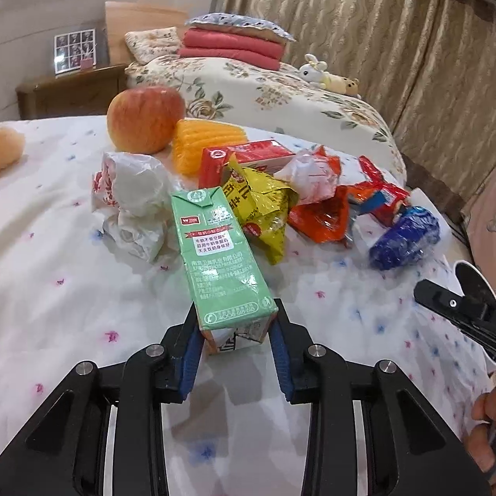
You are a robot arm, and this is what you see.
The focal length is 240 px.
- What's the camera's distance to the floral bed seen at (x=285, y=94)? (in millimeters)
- 806 millimeters.
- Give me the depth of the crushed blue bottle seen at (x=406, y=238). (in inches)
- 6.5 inches.
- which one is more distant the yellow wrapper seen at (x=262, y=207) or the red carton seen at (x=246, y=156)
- The red carton.
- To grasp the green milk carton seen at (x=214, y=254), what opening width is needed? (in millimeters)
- 31 millimeters.
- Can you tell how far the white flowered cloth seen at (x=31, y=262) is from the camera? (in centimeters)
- 13.0 centimeters.
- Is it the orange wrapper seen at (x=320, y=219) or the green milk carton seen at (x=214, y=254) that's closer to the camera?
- The green milk carton.
